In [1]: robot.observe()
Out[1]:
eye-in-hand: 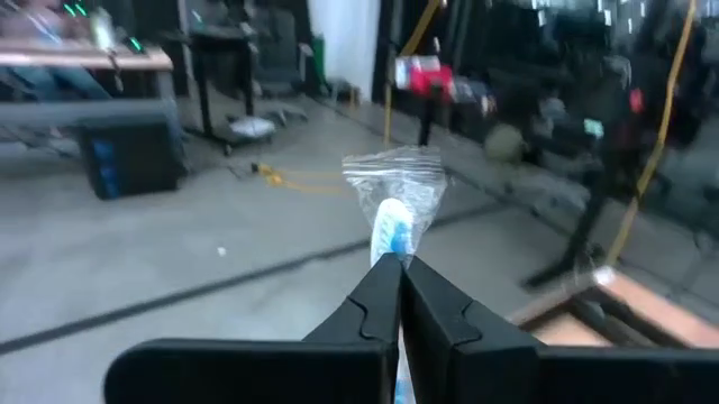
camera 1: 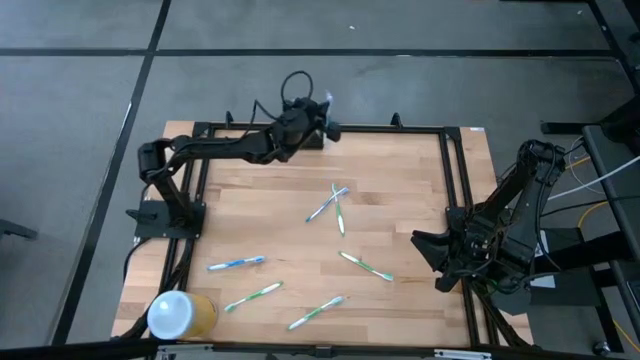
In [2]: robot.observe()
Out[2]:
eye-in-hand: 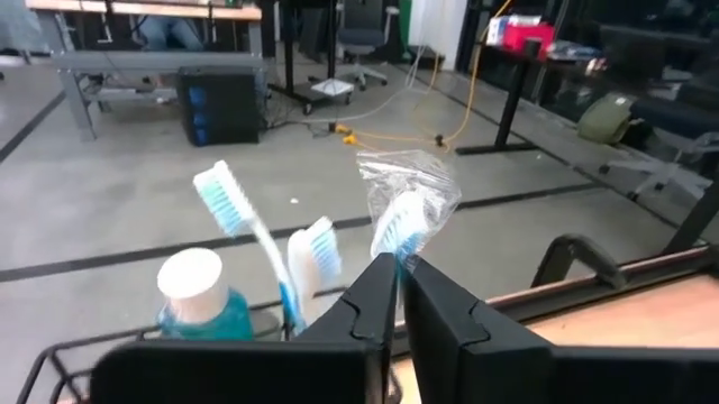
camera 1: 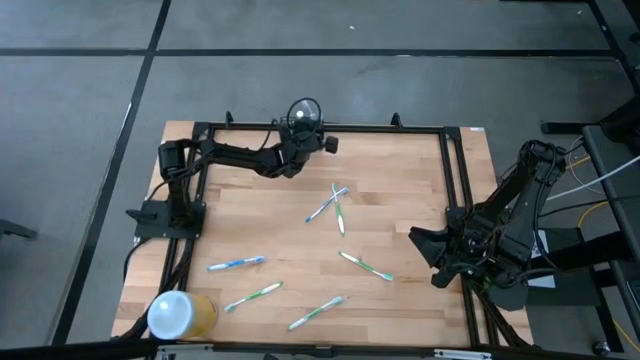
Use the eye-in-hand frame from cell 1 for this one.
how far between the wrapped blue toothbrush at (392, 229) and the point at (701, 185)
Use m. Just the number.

3.81

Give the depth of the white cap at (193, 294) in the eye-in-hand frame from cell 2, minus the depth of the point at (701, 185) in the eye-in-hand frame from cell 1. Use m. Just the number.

-2.69

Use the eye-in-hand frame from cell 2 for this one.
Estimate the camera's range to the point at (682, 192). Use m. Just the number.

2.43

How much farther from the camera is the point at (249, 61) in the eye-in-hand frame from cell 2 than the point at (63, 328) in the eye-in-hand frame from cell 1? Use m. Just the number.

1.06

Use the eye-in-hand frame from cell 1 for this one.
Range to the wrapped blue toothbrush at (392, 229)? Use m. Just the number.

0.10

